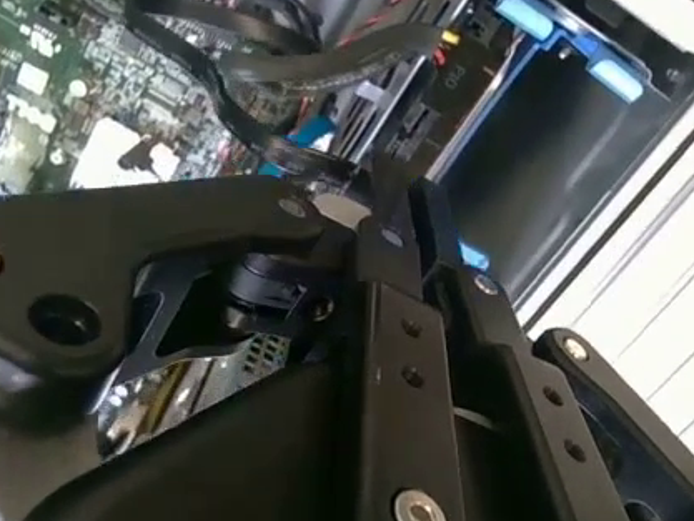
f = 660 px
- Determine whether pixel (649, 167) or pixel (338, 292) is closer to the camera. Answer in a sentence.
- Pixel (338, 292) is closest.
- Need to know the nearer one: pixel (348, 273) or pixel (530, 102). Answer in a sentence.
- I'd say pixel (348, 273).
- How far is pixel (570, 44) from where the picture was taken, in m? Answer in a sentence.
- Pixel (570, 44) sits about 0.202 m away.
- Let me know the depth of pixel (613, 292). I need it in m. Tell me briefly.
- Maybe 0.391 m.
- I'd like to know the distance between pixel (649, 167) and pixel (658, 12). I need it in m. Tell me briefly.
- Just about 0.044 m.
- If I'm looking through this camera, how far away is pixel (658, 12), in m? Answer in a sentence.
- The depth is 0.160 m.
